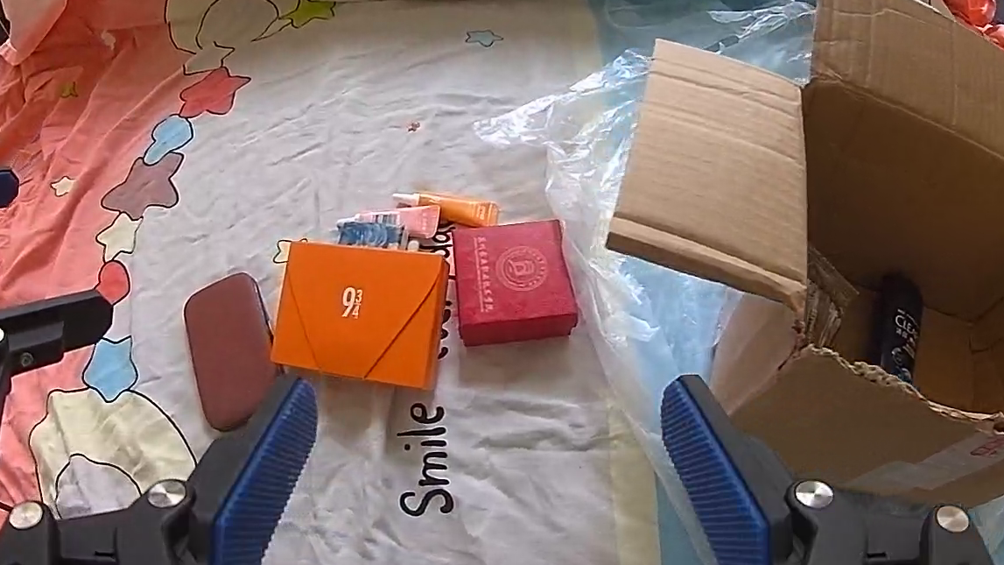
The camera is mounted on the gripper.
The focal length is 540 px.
How wide does the hand have to open to take the red gift box near (x=511, y=273)? Answer in mm. -> Best guess: 67 mm.
what's the real distance the orange envelope box near (x=355, y=314) to the red gift box near (x=511, y=273)
Answer in mm. -> About 95 mm apart.
